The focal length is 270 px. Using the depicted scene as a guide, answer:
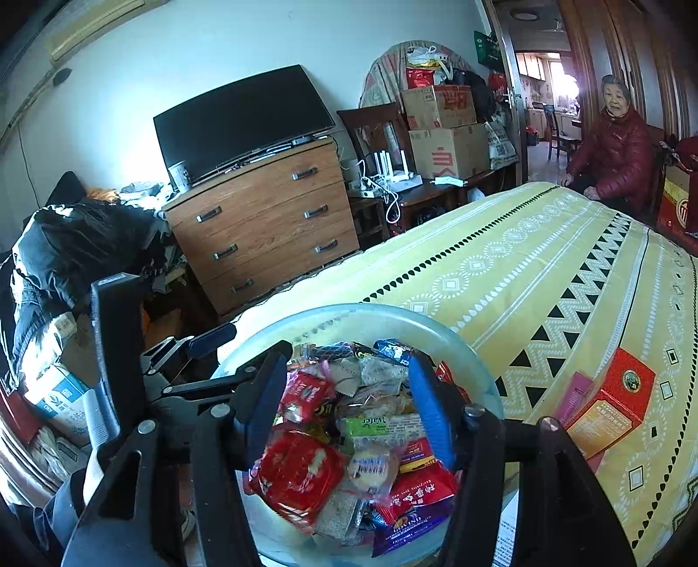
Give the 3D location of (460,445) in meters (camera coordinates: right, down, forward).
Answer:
(0.034, 0.048, 0.066)

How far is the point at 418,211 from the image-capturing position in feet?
4.497

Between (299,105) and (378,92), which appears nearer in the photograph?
(299,105)

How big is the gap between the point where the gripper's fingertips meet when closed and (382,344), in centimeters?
21.6

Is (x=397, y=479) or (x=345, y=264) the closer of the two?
(x=397, y=479)

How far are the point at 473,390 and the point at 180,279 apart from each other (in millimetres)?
1227

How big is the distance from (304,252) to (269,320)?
71.2cm

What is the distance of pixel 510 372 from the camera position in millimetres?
360

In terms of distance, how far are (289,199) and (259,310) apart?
654 millimetres

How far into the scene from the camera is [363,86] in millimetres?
1310

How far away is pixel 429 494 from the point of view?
16.6 cm

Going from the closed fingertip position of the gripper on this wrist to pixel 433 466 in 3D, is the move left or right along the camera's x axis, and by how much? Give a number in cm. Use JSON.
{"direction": "right", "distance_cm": 7.1}

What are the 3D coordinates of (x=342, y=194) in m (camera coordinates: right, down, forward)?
(-0.029, -0.436, 1.179)

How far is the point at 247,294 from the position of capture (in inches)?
47.03

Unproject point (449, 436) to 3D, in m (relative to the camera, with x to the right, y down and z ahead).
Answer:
(0.032, 0.046, 0.071)

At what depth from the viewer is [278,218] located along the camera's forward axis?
3.613 ft

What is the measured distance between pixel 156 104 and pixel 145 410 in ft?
5.098

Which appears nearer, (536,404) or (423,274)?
(536,404)

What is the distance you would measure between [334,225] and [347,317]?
912 mm

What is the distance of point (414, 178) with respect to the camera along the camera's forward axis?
1.422 meters

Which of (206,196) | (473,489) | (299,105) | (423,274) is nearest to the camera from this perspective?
(473,489)

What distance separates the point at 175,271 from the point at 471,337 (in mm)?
1171

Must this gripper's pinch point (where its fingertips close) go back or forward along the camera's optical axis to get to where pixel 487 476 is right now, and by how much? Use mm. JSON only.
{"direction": "back", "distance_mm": 81}

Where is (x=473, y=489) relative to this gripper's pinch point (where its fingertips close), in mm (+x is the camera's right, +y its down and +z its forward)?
(28, 11, -84)

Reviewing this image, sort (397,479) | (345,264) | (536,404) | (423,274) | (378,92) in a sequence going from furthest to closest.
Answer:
(378,92) > (345,264) > (423,274) > (536,404) > (397,479)

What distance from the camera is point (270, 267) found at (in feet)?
3.891

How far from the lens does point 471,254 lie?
1.979 feet
